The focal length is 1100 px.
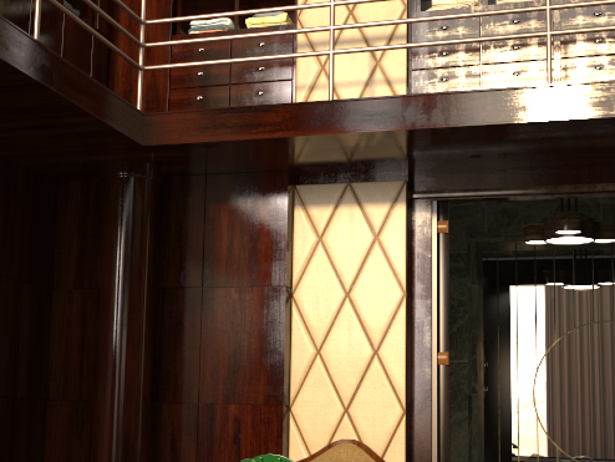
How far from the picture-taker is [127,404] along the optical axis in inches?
214

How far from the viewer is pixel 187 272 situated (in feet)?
19.2

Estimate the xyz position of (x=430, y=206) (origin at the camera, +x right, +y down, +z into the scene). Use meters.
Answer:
(0.63, -0.13, 5.80)

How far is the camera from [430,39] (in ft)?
19.3

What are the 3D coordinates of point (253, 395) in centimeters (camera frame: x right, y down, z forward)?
(-28, 84, 563)

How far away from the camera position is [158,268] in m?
5.89

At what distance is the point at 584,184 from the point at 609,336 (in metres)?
1.91

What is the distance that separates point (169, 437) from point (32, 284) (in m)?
1.11

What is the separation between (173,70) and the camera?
625 centimetres

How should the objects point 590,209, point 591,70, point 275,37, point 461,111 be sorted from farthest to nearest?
point 590,209, point 275,37, point 591,70, point 461,111

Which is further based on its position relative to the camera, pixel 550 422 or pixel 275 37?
pixel 550 422

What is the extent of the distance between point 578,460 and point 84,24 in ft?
13.9

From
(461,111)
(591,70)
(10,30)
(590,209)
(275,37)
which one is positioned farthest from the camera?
(590,209)

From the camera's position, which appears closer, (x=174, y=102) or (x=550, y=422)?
(x=174, y=102)

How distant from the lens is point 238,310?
18.8 ft

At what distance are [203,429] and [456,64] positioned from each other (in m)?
2.30

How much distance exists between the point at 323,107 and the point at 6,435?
230 centimetres

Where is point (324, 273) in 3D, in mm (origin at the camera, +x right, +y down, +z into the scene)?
(84, 220, 5745)

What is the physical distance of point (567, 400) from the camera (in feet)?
23.6

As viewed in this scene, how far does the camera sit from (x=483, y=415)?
23.9 ft

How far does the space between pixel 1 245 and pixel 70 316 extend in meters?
0.66

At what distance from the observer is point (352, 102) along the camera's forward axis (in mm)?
5079

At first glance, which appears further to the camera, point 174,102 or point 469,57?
point 174,102
